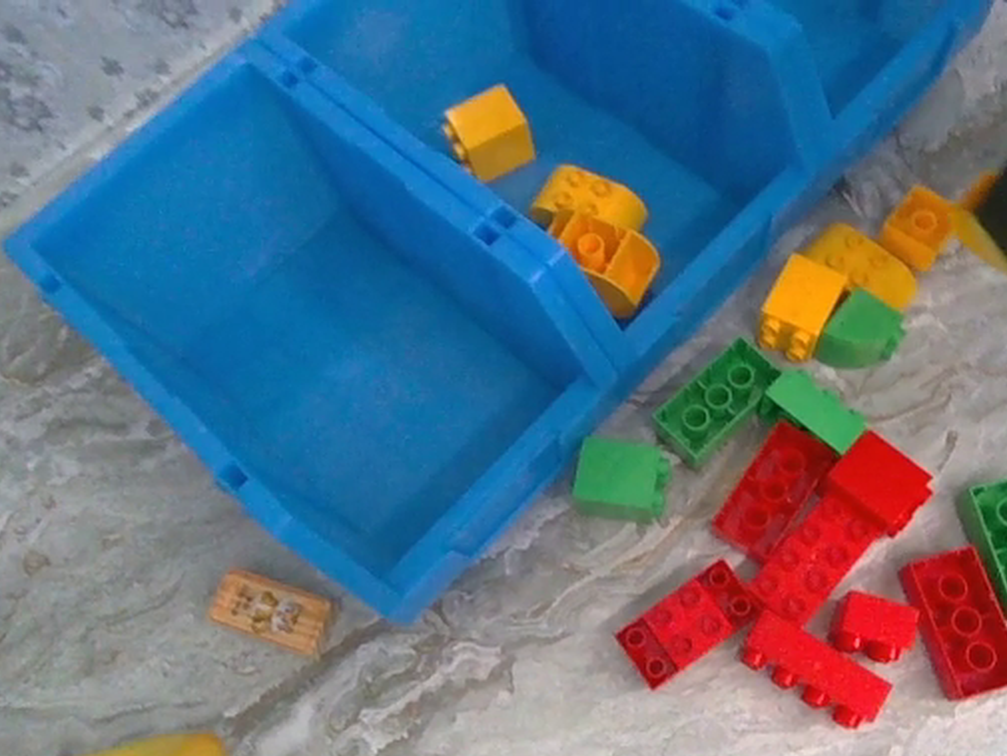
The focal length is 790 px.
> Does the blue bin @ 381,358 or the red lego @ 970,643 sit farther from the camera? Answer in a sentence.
Ranking the blue bin @ 381,358 and the red lego @ 970,643 by depth, the farther comes out as the blue bin.
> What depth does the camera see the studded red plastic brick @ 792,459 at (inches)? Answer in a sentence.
The camera is separated from the studded red plastic brick @ 792,459 by 15.1 inches.
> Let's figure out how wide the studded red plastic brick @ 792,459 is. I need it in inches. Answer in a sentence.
Width-wise, the studded red plastic brick @ 792,459 comes in at 1.3 inches.
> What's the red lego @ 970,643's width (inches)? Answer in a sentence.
To fit around the red lego @ 970,643, the fingers should spread 1.4 inches.
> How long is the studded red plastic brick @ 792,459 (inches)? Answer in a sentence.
The length of the studded red plastic brick @ 792,459 is about 2.6 inches.
